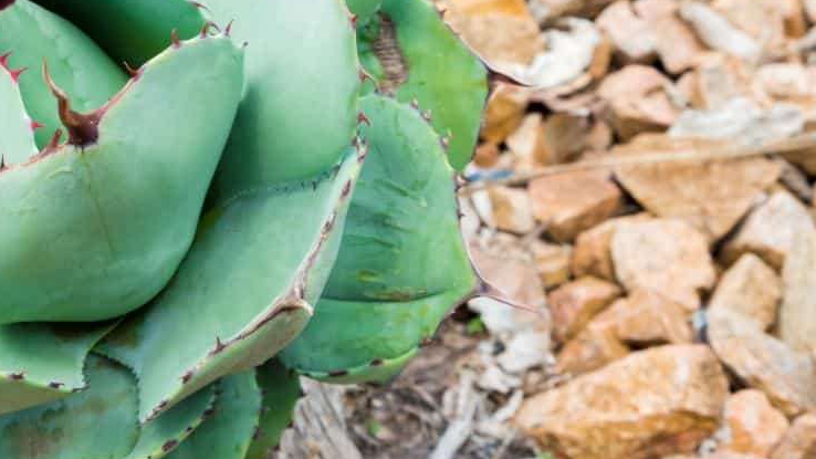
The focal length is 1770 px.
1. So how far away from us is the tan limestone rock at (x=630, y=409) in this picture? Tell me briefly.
Roughly 75 cm.
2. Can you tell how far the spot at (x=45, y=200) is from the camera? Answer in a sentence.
The camera is 49 cm from the spot at (x=45, y=200).
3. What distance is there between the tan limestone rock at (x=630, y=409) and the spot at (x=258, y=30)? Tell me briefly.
~32 cm
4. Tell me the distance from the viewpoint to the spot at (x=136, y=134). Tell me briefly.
Close to 49 cm.
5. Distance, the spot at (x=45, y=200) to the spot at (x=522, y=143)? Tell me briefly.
Straight line: 47 cm.
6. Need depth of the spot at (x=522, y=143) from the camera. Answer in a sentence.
The spot at (x=522, y=143) sits about 91 cm away.
